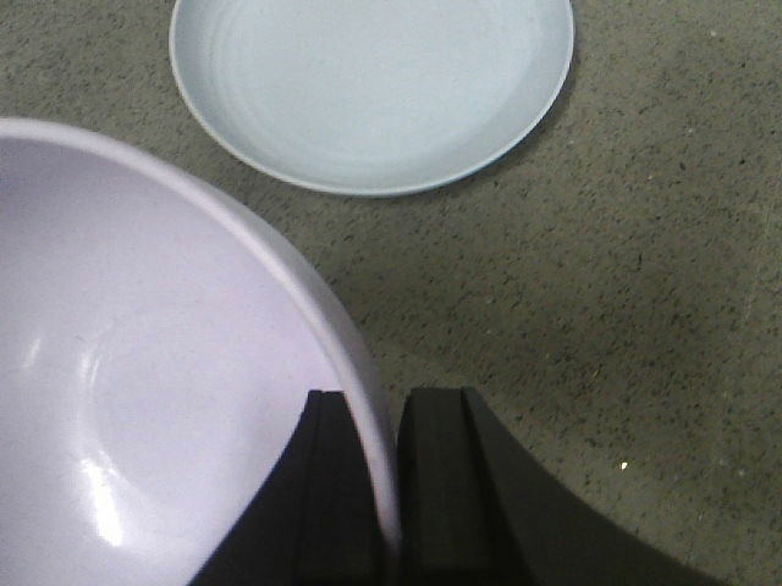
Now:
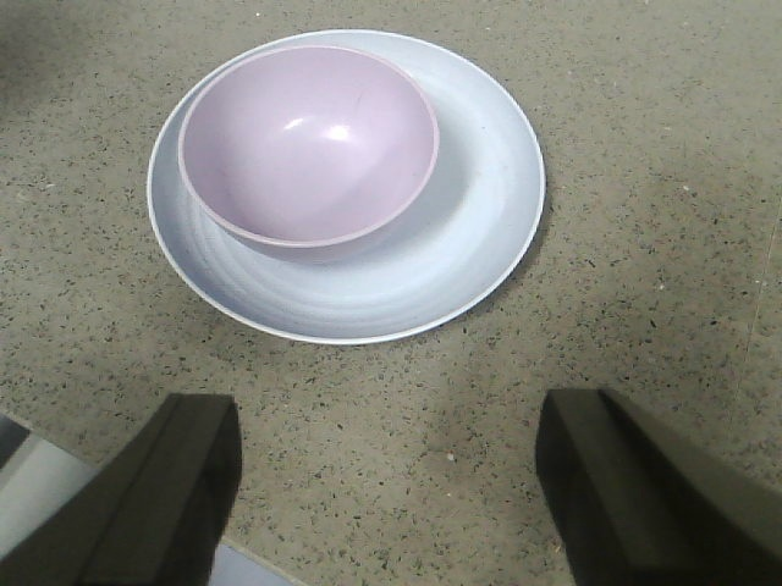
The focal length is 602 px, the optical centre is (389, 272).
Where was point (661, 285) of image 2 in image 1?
[691, 129]
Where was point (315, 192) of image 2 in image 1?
[338, 55]
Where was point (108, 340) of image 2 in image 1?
hidden
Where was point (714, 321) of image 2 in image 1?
[743, 161]
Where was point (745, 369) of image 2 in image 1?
[774, 204]
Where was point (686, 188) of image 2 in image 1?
[713, 34]
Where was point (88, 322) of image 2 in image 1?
hidden
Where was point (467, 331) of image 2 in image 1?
[498, 184]
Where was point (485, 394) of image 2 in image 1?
[519, 241]
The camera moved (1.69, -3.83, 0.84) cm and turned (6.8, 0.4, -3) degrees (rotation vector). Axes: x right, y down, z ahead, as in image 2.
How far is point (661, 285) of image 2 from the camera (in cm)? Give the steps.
Same point in image 1: (691, 129)
Lens distortion: small
Without the rotation = (691, 129) rotated by (-6.8, -0.4, 3) degrees = (685, 218)
Shift in y = 218 - 285 = -67 px
Pixels from centre = 218 - 272 = -54 px
Depth = (focal length * move down - pixels from centre * move ahead) / shift = (602 * (-3.83) - (-54) * 0.84) / (-67) = (-2305.66 - (-45.36)) / (-67) = -2260.3 / (-67) = 33.7 cm
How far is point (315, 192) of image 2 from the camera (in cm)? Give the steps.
Same point in image 1: (338, 55)
Lens distortion: small
Without the rotation = (338, 55) rotated by (-6.8, -0.4, 3) degrees = (345, 130)
Shift in y = 130 - 192 = -62 px
Pixels from centre = 130 - 272 = -142 px
Depth = (focal length * move down - pixels from centre * move ahead) / shift = (602 * (-3.83) - (-142) * 0.84) / (-62) = (-2305.66 - (-119.28)) / (-62) = -2186.38 / (-62) = 35.3 cm
